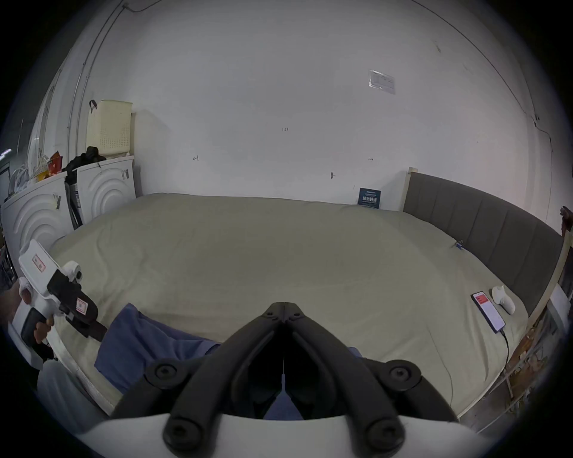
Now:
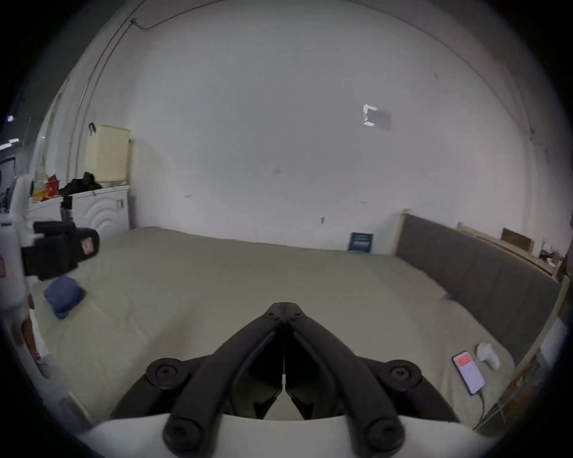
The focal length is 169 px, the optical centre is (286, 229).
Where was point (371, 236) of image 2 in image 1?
[378, 192]
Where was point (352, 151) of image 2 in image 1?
[358, 110]
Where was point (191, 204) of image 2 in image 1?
[198, 166]
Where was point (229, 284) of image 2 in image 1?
[247, 227]
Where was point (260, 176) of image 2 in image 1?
[268, 133]
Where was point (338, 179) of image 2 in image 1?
[346, 136]
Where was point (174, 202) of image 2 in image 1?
[181, 166]
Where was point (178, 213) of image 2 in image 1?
[185, 176]
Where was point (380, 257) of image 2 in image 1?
[389, 212]
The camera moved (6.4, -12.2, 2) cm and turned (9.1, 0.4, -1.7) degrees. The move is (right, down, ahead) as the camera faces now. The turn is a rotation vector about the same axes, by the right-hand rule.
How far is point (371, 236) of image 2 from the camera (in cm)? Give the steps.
Match in image 1: (378, 192)
Lens distortion: too large to triangulate
Depth by eye ~ 114.8 cm
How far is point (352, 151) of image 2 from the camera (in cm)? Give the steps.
Match in image 1: (358, 110)
Lens distortion: too large to triangulate
Depth by eye ~ 100.7 cm
